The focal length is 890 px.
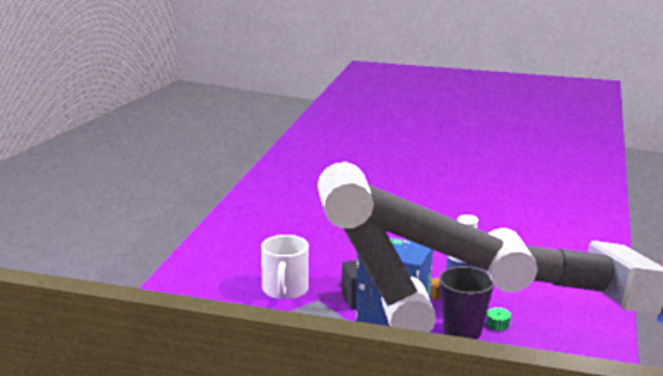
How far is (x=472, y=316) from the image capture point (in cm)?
133.3

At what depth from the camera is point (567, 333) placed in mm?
1384

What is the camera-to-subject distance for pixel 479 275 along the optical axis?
1378 mm

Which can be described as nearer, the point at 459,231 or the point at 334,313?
the point at 459,231

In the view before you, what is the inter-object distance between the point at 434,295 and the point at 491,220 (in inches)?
13.55

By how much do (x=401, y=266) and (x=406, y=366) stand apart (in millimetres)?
531

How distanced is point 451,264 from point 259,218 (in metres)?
0.481

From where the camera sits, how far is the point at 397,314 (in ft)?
3.825

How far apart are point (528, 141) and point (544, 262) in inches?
40.43

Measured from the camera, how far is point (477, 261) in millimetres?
1165

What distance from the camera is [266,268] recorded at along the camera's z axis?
1465 mm

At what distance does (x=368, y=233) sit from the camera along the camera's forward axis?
3.688ft

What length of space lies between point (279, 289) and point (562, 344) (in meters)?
0.448

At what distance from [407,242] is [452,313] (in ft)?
0.445

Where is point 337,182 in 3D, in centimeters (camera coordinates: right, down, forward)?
(0.7, -0.7, 109.3)

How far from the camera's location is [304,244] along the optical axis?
1.491 metres

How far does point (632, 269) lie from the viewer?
1.156 m

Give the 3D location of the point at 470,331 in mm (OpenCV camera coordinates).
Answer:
(212, 218, 1348)

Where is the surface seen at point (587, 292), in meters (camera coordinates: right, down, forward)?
(0.432, 0.176, 1.502)
